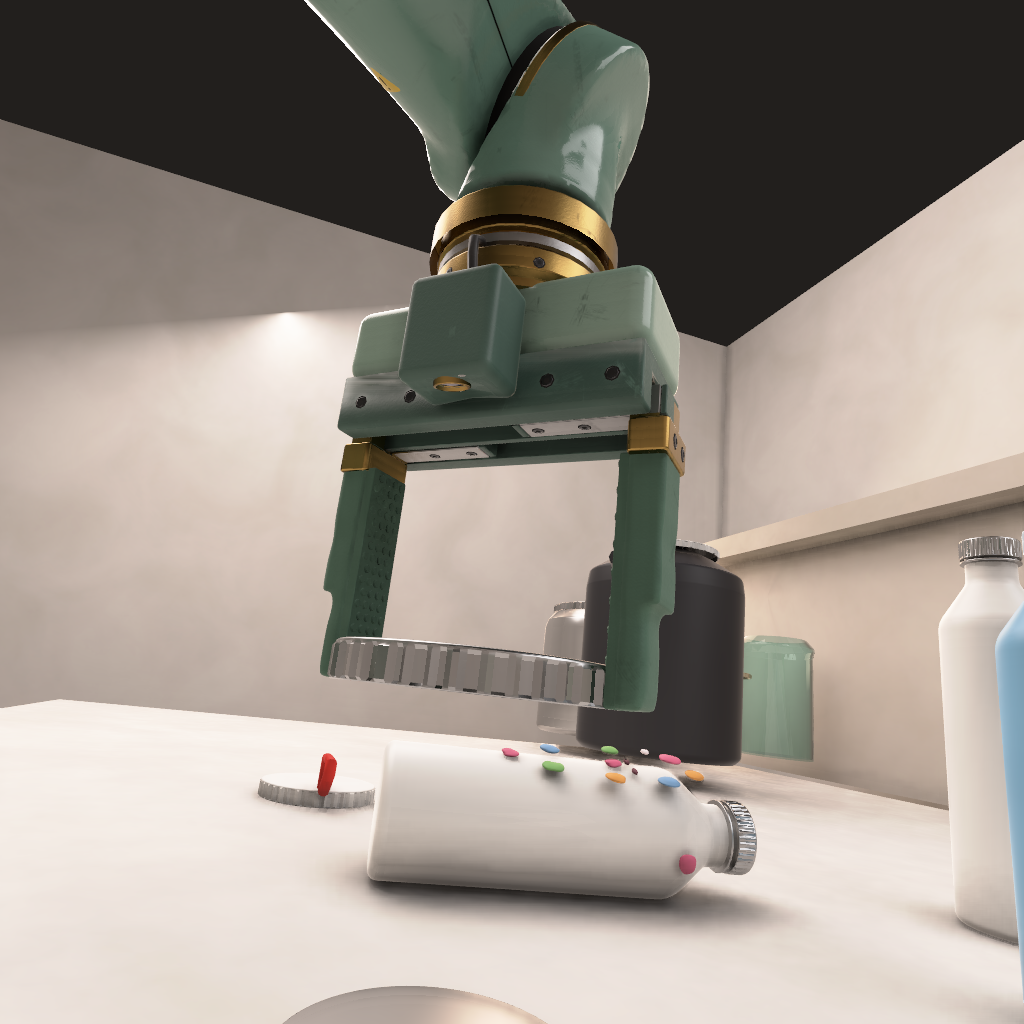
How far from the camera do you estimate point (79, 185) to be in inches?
91.23

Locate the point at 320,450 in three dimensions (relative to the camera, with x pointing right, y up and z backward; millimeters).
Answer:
(-693, 222, -2403)

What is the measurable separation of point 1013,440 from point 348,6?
2.109 m

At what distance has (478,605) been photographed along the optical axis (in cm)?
247.8

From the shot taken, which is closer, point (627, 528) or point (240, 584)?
point (627, 528)

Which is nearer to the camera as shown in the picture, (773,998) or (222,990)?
(222,990)

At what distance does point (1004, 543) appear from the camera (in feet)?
1.563

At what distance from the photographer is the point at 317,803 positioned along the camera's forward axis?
22.63 inches

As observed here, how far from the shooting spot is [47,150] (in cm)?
230.6

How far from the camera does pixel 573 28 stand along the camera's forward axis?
232 millimetres

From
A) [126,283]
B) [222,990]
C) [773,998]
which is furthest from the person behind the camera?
[126,283]

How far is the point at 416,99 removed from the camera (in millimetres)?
227

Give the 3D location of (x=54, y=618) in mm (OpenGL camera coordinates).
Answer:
(-1391, -324, -2020)

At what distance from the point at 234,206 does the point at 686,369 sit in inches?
78.25

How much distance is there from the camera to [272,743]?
1021mm

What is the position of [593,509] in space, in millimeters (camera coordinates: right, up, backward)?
(335, 10, -2731)

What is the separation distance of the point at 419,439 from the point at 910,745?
1.483 meters

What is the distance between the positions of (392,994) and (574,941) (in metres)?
0.134

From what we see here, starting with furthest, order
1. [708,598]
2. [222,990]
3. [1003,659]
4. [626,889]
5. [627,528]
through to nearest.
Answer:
1. [708,598]
2. [626,889]
3. [1003,659]
4. [222,990]
5. [627,528]

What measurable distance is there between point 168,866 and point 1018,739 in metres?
0.436

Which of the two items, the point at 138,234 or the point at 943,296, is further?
the point at 138,234

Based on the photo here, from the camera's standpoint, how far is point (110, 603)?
2.078 metres

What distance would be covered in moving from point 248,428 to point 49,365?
633mm
